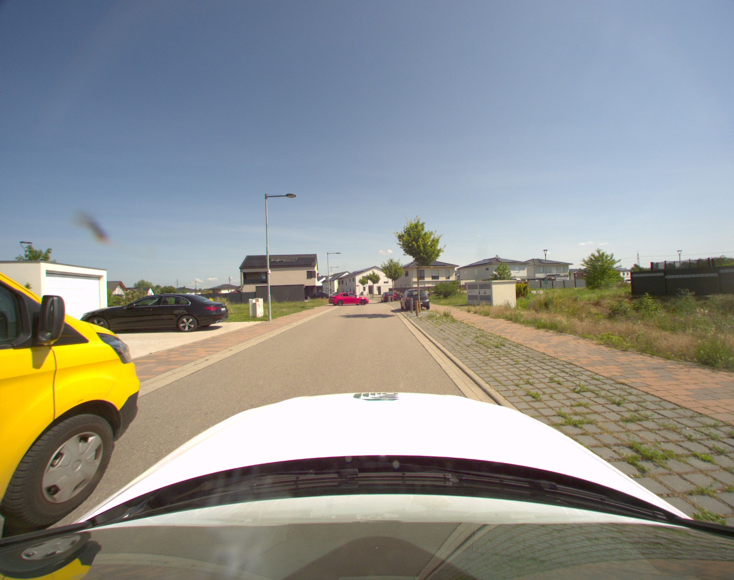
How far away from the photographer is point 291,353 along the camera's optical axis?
22.2 feet

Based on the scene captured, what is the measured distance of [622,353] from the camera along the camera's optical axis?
5319 mm

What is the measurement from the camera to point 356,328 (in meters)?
10.9

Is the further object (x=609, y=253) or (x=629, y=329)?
(x=609, y=253)

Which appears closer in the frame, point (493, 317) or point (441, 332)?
point (441, 332)

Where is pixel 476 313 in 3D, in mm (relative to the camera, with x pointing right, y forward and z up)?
(5282, 13903, -1264)

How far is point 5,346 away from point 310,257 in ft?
181

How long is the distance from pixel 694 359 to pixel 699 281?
67.9ft

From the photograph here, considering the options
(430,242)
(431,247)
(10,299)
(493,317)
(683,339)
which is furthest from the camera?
(430,242)

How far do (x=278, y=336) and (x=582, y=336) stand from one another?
876 centimetres

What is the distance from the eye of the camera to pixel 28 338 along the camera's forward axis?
5.64ft

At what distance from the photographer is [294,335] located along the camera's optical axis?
940 centimetres

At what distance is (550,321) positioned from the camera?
867 cm

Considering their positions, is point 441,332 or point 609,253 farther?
point 609,253

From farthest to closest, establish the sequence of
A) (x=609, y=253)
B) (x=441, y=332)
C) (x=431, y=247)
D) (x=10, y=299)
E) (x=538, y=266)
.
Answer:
1. (x=538, y=266)
2. (x=609, y=253)
3. (x=431, y=247)
4. (x=441, y=332)
5. (x=10, y=299)

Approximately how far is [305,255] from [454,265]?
30809 millimetres

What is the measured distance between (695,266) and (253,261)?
2194 inches

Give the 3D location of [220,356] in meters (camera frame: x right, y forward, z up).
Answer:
(-3.64, 6.60, -1.61)

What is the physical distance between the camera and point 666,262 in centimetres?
1969

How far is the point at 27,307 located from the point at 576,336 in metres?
9.31

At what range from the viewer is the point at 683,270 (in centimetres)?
1853

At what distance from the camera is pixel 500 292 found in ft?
61.5

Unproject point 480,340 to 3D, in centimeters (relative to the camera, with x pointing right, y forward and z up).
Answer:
(285, 724, -136)
